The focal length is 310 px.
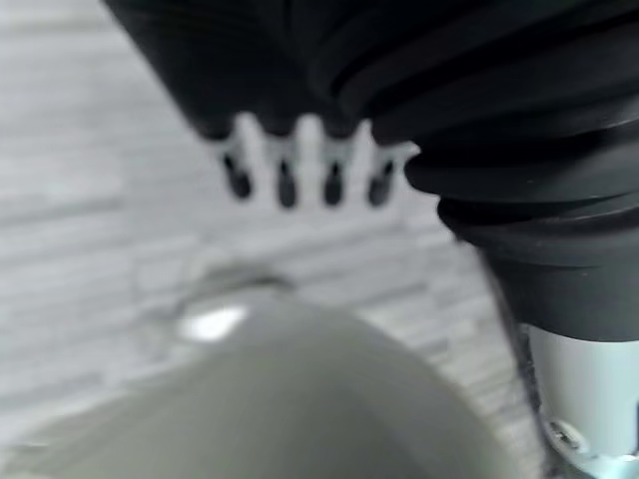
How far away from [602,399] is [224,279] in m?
0.51

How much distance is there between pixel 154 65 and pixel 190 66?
1.1 centimetres

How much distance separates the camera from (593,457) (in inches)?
5.60

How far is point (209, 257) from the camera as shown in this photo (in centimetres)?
54.4

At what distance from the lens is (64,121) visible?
0.54 m

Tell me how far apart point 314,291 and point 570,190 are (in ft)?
1.68

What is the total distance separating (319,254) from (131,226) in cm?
32.4

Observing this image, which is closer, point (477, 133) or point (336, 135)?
point (477, 133)

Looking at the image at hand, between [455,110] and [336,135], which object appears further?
[336,135]

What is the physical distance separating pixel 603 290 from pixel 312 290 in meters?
0.49

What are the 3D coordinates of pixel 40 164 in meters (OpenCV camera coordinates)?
(-0.471, -0.154, 0.513)

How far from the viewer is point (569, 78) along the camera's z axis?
0.07m

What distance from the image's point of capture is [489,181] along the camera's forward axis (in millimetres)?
92

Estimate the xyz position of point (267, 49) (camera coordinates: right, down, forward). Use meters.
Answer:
(-0.016, -0.056, 0.084)

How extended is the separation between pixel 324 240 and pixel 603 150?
53.6cm

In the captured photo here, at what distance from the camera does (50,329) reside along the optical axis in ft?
1.54

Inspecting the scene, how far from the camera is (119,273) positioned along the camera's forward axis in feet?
1.66

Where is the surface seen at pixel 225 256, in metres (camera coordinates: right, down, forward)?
(-0.179, -0.001, 0.551)

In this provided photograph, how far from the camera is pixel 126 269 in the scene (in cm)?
51.0

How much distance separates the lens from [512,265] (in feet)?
0.37

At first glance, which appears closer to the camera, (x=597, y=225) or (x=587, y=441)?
(x=597, y=225)

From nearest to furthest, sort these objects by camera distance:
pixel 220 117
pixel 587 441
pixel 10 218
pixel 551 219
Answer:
pixel 551 219 → pixel 220 117 → pixel 587 441 → pixel 10 218

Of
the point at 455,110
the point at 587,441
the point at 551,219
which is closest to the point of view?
the point at 455,110
